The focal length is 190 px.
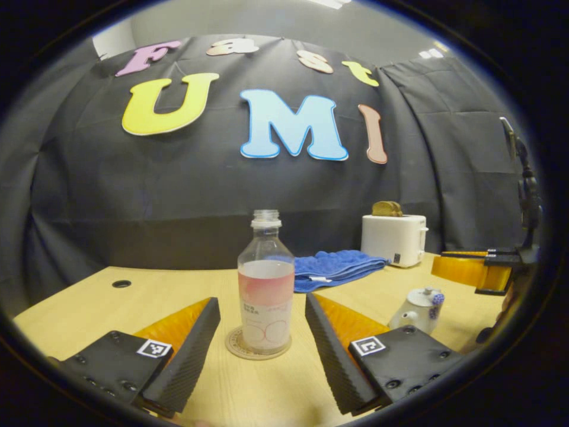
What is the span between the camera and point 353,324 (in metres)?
0.097

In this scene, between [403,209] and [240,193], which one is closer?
[240,193]

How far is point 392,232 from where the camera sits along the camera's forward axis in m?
0.565

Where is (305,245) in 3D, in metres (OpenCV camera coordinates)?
(0.073, 0.121, 0.628)

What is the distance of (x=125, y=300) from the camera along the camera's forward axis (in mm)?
272

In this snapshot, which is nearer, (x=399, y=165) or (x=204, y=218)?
(x=204, y=218)

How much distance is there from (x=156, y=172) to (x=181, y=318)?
1.796 feet

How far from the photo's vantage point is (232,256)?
0.561m

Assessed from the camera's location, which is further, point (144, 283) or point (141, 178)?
point (141, 178)

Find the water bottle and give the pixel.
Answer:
(265, 284)

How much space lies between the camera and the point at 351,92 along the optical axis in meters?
0.732

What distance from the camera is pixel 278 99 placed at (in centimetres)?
59.9

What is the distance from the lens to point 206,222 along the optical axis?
52.9 centimetres

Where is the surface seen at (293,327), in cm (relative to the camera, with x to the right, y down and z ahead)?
(2.3, 21.7, 26.6)

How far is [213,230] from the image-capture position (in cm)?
53.7

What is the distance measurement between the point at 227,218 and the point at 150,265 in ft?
1.053

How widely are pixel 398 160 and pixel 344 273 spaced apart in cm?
73.4

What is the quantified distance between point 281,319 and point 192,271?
448 millimetres
